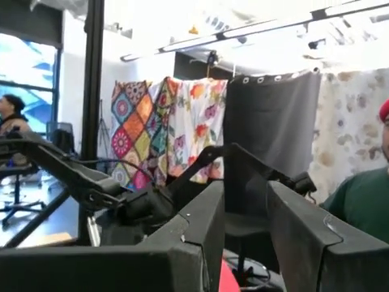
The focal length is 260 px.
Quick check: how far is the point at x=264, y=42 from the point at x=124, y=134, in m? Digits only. 2.532
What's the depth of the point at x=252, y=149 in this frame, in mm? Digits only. 2346
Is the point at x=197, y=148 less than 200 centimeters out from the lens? Nope.
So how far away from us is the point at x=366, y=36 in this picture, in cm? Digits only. 324.9
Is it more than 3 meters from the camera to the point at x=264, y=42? Yep.
